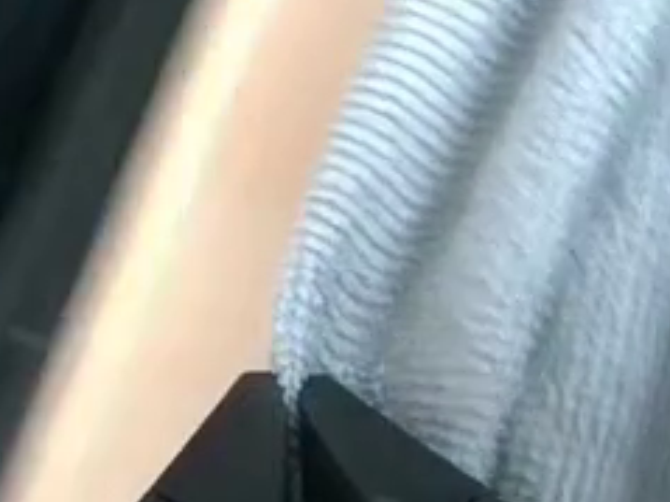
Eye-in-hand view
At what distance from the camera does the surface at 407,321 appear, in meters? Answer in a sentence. The surface at 407,321 lies at roughly 0.110m from the camera.
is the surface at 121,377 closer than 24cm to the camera Yep.
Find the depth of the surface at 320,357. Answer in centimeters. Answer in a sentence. The distance between the lens and the surface at 320,357 is 10.4cm.
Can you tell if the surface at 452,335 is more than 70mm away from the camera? Yep.
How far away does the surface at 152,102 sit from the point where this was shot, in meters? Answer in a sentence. The camera is separated from the surface at 152,102 by 0.145m.
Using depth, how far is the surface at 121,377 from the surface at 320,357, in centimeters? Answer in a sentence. The surface at 121,377 and the surface at 320,357 sit about 3.6cm from each other.
